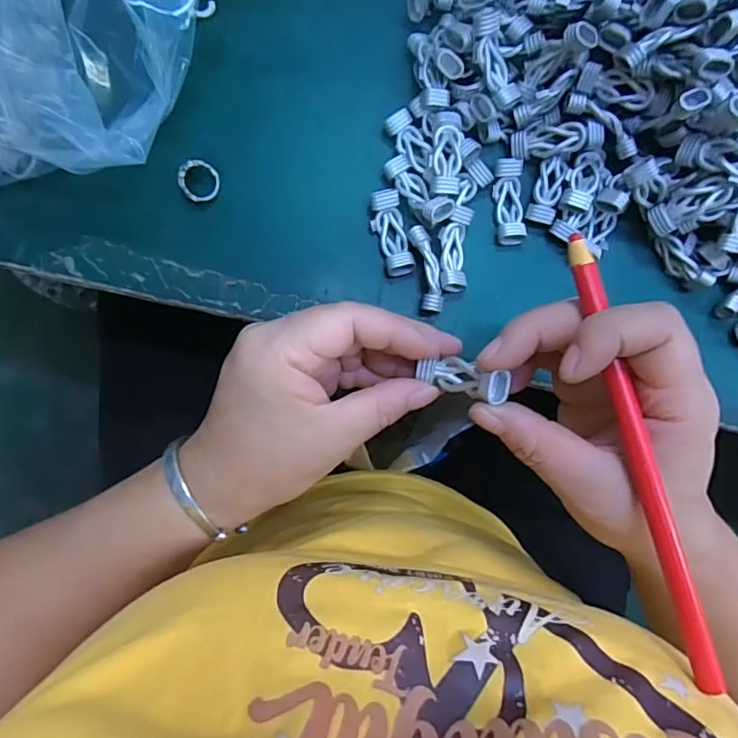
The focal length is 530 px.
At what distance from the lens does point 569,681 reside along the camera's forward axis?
0.175 metres

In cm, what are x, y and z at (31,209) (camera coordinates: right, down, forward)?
(-18.2, -8.6, 28.5)

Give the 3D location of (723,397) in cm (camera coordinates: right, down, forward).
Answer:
(20.1, 1.6, 29.9)

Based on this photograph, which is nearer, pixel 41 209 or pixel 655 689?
pixel 655 689

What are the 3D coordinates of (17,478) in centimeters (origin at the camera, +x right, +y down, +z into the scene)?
(-67.3, 21.0, 101.0)

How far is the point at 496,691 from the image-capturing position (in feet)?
0.558

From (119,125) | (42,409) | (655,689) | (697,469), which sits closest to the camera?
(655,689)

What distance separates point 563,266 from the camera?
0.965 ft

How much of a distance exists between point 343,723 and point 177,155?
0.871 feet

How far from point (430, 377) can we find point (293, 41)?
0.660 feet

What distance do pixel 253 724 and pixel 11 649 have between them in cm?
12.7

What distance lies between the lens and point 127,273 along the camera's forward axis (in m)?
0.282

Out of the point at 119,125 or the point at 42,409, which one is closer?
the point at 119,125

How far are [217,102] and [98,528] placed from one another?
0.223 meters

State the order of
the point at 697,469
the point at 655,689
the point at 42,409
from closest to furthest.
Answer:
the point at 655,689
the point at 697,469
the point at 42,409

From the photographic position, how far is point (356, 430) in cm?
22.2

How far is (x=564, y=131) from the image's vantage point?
0.904 feet

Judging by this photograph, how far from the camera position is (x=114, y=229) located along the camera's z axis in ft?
0.923

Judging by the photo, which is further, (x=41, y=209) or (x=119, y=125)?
(x=41, y=209)

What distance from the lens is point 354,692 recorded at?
0.158 metres

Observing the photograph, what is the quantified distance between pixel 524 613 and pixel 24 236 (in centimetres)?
30.4

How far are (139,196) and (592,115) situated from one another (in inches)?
9.33

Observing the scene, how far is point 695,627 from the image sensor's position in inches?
7.41
